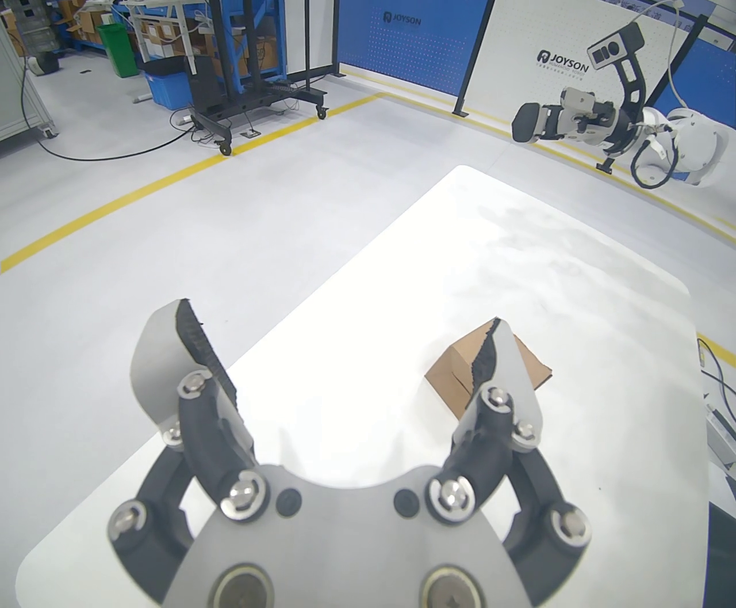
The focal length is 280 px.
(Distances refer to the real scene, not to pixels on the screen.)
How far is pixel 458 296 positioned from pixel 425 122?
271.8 centimetres

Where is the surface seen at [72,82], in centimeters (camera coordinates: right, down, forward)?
(-302.5, -245.7, 259.4)

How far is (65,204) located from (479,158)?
9.113 ft

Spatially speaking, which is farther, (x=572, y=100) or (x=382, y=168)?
(x=382, y=168)

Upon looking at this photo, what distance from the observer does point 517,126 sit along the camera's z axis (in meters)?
0.395

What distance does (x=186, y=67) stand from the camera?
1719 millimetres

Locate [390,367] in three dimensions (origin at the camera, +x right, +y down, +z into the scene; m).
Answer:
(0.048, 0.074, 0.347)

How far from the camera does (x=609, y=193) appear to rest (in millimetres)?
2064

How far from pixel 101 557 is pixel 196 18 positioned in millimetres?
2919

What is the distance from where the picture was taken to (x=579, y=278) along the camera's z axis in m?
0.503

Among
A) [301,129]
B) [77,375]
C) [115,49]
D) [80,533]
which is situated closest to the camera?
[80,533]

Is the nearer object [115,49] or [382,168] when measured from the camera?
[382,168]

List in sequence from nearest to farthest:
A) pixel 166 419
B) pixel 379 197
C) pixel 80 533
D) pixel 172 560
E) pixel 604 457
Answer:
pixel 172 560 < pixel 166 419 < pixel 80 533 < pixel 604 457 < pixel 379 197

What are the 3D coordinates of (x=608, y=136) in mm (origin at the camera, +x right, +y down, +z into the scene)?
(358, -240, 353)

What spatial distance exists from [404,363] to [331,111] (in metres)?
2.801

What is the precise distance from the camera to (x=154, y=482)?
7.4 centimetres

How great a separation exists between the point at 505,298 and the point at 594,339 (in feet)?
0.501

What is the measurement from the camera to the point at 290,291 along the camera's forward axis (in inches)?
46.48

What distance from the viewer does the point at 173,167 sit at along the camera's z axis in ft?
5.486

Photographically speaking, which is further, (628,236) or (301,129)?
(301,129)

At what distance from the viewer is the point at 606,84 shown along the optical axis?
1.840 meters

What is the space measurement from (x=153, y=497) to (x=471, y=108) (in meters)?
3.365

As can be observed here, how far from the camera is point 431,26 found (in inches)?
92.13
